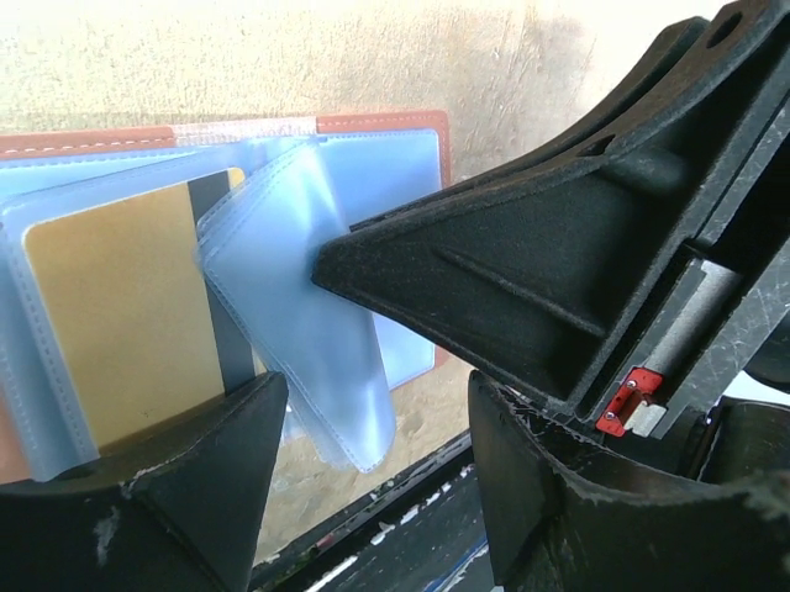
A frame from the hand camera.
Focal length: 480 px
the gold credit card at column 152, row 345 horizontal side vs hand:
left
